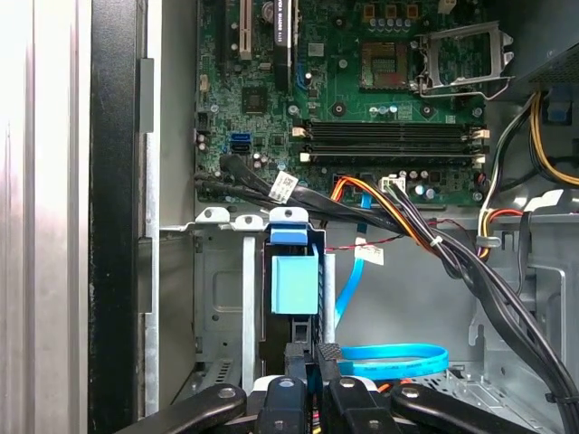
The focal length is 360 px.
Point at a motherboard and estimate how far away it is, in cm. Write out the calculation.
Pixel: (310, 92)
Opposite edges: (196, 103), (483, 103)
Apparent size = 483 - 196 = 287 px
Real size ≈ 24.3 cm
Depth = focal length × real size / apparent size = 360 × 24.3 / 287 = 30.5 cm
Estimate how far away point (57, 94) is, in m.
0.322
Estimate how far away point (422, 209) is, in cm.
30.9
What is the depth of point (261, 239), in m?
0.168
